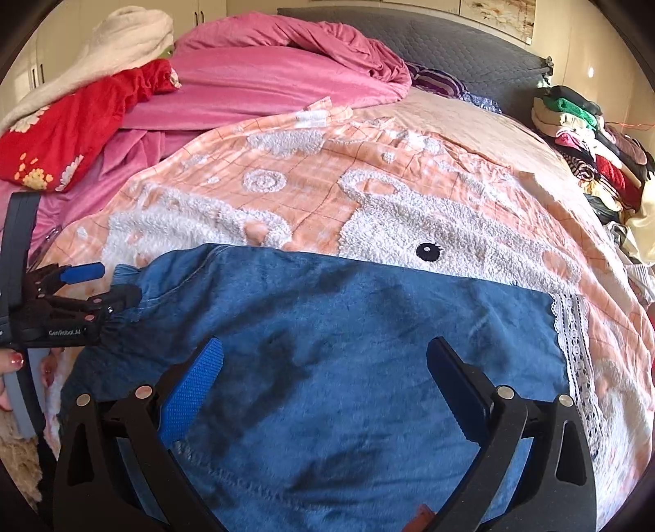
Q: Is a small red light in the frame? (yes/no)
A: no
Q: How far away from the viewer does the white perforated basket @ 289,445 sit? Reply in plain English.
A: No white perforated basket in view, so I can't say.
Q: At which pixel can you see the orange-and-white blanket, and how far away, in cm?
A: 367,196, 29.0cm
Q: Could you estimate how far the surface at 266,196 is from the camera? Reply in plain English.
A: Seen from the camera, the surface at 266,196 lies at a depth of 29.8cm.
